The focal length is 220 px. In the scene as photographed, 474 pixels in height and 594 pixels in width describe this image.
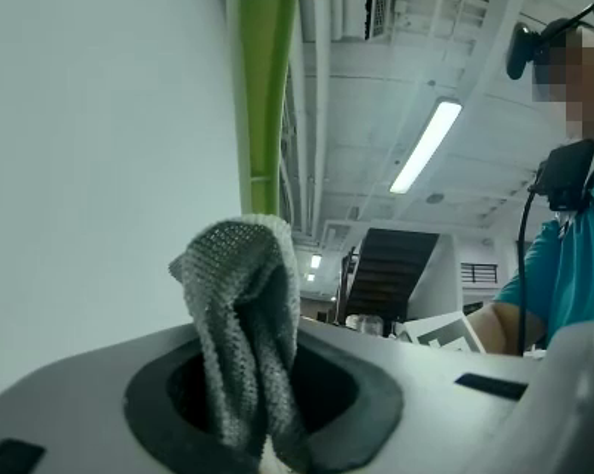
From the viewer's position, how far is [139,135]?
18.24 inches

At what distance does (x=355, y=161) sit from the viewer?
2.25 m

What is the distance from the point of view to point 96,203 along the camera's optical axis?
1.241ft

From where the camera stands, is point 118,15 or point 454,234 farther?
point 454,234

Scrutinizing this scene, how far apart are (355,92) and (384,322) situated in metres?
3.49

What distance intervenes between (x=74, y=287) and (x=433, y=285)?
13.768 ft

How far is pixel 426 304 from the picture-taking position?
359.7 centimetres

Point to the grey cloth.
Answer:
[246,325]

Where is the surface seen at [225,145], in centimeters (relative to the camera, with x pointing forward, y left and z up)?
(102.4, 35.7, 46.7)

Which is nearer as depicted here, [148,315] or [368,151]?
[148,315]

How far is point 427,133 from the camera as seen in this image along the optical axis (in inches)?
56.34

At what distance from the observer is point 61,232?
30.2 cm

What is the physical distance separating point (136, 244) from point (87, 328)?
264 millimetres

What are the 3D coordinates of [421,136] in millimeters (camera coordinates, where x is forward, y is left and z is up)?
(1478, -948, 703)

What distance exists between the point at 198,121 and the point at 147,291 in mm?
671

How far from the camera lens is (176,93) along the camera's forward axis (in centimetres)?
57.4

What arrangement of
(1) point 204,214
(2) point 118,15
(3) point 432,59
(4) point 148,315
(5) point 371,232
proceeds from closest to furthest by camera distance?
(2) point 118,15, (4) point 148,315, (1) point 204,214, (3) point 432,59, (5) point 371,232

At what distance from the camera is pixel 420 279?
3.90 m
